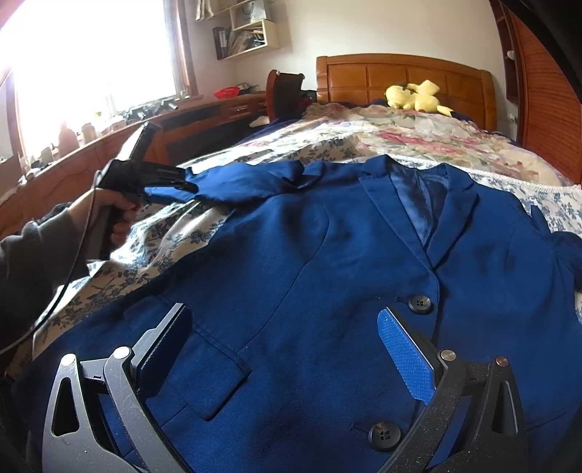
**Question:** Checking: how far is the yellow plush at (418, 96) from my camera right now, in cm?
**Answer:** Roughly 105.5 cm from the viewpoint.

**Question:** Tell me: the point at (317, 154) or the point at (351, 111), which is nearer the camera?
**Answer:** The point at (317, 154) sits closer.

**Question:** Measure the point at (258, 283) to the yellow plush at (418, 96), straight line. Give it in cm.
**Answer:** Close to 159.8 cm.

